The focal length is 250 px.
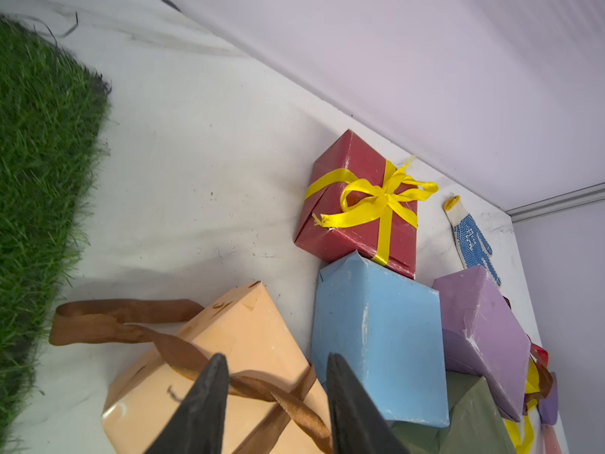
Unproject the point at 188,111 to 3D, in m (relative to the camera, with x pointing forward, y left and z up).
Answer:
(0.284, 0.133, 0.125)

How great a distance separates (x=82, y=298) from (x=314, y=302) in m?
0.230

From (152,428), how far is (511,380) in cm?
43.2

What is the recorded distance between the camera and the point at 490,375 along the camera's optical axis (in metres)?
0.344

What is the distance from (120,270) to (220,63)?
0.888 feet

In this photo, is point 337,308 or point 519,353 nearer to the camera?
point 337,308

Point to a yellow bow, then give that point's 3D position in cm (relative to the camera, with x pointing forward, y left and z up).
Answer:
(380, 201), at (29.4, -8.6, 2.7)

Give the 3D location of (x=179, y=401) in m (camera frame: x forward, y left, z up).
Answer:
(0.156, 0.078, -0.103)

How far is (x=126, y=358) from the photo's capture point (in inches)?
7.74

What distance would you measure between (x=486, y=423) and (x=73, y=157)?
1.683ft

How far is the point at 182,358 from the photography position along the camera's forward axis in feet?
0.518

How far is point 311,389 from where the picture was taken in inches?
8.41

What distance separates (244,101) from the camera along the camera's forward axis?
33.5cm

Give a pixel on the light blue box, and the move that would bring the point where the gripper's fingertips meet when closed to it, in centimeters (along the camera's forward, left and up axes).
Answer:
(376, 341), offset (15.3, -7.7, -5.2)

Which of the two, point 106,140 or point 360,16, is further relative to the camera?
point 360,16

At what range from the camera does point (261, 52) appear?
1.297 ft

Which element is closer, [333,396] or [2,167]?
[333,396]

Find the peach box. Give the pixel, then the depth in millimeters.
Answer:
(246, 334), 192 millimeters

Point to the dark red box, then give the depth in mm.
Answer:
(352,232), 274 mm

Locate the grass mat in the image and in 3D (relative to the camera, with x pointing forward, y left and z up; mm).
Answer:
(3, 197), at (164, 214, 20)

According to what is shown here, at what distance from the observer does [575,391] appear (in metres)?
0.632

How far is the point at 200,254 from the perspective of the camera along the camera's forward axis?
0.825ft
